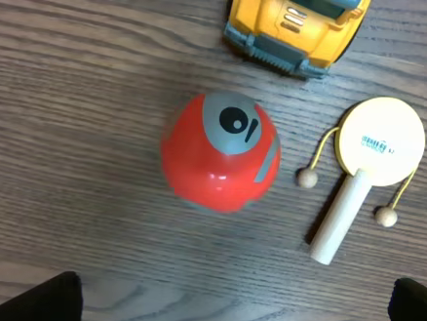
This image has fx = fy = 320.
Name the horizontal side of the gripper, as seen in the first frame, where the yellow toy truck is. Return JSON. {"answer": "right"}
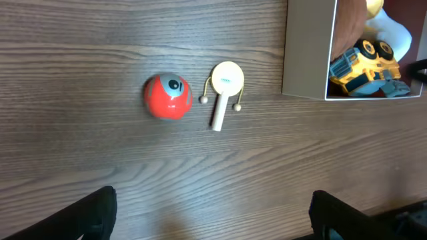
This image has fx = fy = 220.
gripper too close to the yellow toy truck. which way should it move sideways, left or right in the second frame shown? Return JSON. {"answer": "left"}
